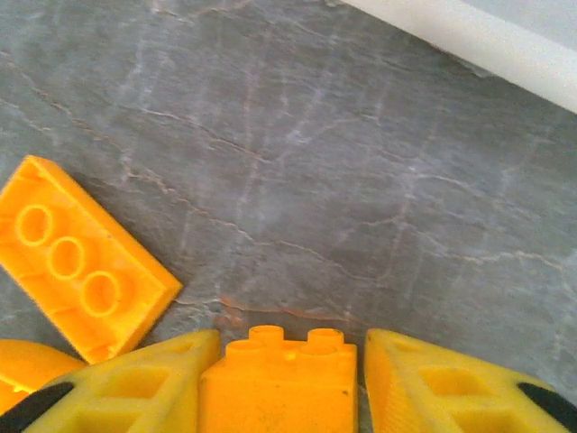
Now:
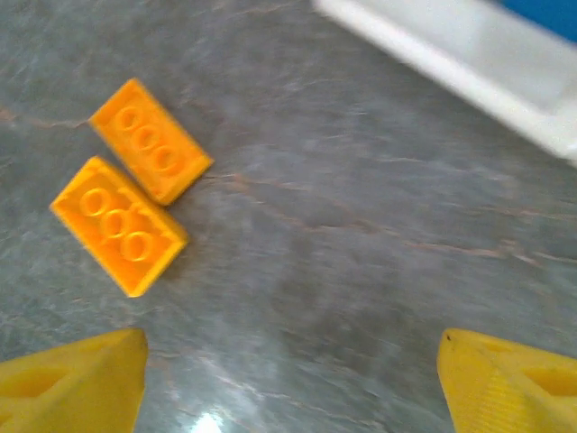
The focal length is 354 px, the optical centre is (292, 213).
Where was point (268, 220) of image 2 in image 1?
hidden
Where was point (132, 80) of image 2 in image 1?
[33, 158]
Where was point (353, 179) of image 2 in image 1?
[427, 297]
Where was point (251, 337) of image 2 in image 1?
out of view
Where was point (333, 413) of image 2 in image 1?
out of view
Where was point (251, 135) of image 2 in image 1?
[240, 228]
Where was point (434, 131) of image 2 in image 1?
[560, 198]
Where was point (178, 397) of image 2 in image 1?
out of view
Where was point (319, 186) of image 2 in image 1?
[368, 311]
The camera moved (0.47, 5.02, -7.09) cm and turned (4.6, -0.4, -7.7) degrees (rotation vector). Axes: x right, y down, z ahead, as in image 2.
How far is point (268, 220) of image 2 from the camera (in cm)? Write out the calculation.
In image 1: hidden, so can't triangulate
Estimated depth ~ 16.7 cm
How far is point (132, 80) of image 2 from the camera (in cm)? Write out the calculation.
In image 1: (33, 158)
Lens distortion: small
With the camera's turn undone = (33, 158) rotated by (-4.6, 0.4, 7.7) degrees = (48, 154)
Disparity in x = 48 - 132 = -84 px
Pixels from centre = 48 - 292 = -244 px
Depth = (focal length * move right - pixels from centre * move ahead) / disparity = (354 * 0.47 - (-244) * (-7.09)) / (-84) = (166.38 - 1729.96) / (-84) = -1563.58 / (-84) = 18.6 cm
